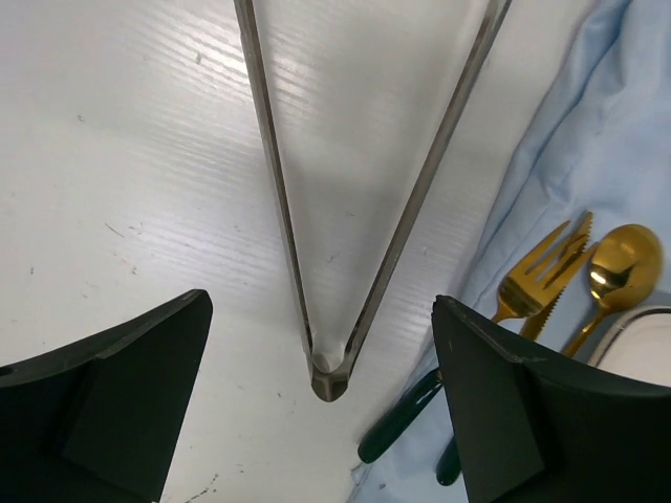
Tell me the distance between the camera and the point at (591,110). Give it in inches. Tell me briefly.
The point at (591,110) is at a depth of 7.0 inches.
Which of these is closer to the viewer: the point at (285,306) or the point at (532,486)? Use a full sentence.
Looking at the point at (285,306) and the point at (532,486), the camera sits closer to the point at (532,486).
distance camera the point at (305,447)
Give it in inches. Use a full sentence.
Seen from the camera, the point at (305,447) lies at a depth of 10.8 inches.
